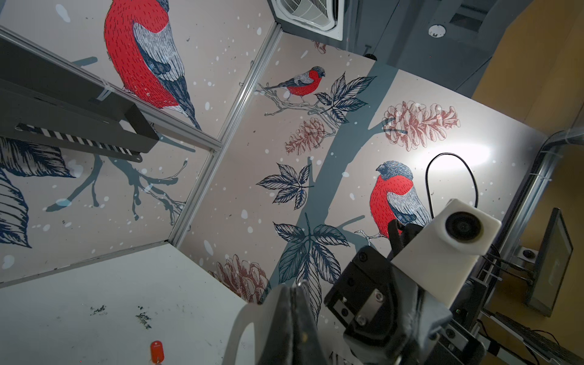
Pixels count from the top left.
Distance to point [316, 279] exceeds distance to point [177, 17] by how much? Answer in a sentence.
Point [316, 279] is more remote from the camera than point [177, 17] by 9 inches.
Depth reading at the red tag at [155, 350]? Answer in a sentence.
The depth of the red tag at [155, 350] is 17 inches.
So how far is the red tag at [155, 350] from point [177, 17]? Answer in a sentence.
A string stretched from the red tag at [155, 350] to point [177, 17] would measure 29 inches.
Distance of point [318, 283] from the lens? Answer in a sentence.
Relative to the camera, point [318, 283] sits at a depth of 29 inches.
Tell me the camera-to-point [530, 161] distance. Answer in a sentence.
Point [530, 161] sits 26 inches from the camera.
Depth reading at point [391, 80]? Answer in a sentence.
The z-distance from the camera to point [391, 80] is 29 inches.
